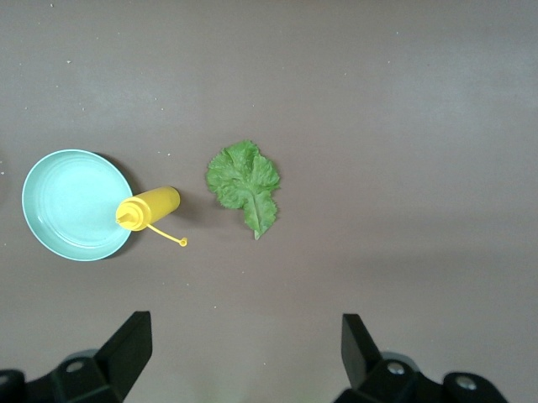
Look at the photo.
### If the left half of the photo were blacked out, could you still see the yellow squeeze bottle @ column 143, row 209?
No.

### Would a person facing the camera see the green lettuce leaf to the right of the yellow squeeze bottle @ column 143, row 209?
No.

